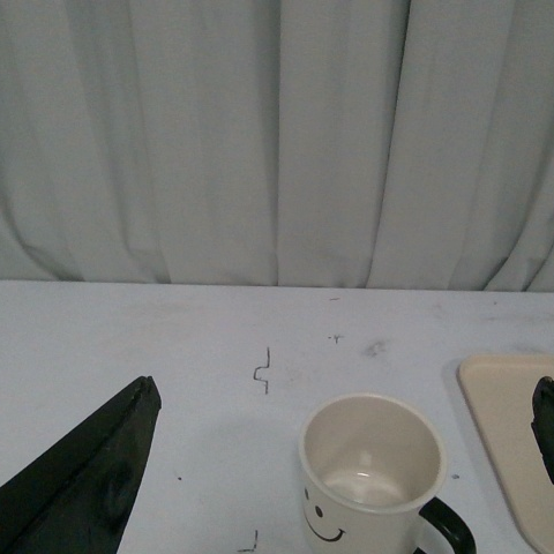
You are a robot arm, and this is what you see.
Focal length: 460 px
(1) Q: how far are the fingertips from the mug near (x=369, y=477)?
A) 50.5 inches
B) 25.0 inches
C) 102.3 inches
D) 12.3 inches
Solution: D)
